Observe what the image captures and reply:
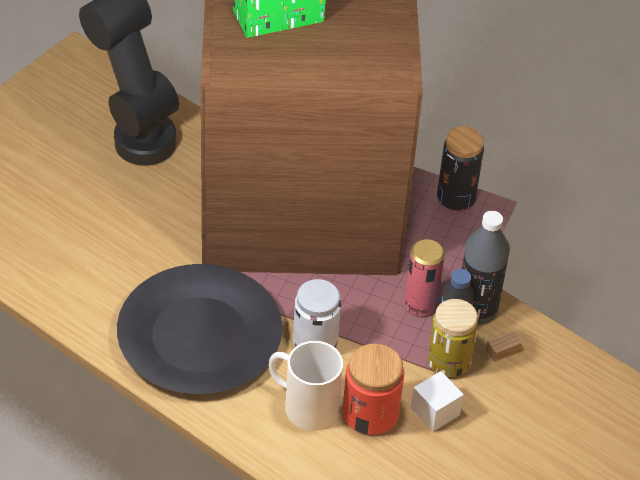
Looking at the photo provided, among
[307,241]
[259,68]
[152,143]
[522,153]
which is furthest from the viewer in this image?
[522,153]

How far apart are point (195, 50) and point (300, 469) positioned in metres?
1.925

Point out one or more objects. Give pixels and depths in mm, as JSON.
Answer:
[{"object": "bottle", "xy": [487, 265], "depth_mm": 2686}, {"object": "plate", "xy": [199, 328], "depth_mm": 2759}]

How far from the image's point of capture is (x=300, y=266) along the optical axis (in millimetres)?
2835

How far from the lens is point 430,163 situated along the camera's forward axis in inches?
161.90

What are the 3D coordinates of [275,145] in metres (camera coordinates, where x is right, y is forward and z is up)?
(-0.066, 2.624, 0.141)

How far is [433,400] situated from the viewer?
8.631 ft

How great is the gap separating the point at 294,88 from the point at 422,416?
1.761 ft

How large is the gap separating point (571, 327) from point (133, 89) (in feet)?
4.325

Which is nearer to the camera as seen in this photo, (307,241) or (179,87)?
(307,241)

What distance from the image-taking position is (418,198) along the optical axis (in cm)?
296.8

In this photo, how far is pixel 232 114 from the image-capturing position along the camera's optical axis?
257.4cm

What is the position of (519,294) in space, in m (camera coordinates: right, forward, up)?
(0.438, 3.863, -0.120)

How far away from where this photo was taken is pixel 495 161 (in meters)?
4.126

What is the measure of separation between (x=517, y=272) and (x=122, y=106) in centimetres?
128.4

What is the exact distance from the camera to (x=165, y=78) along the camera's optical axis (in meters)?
2.937

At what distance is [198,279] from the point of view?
2.812 meters
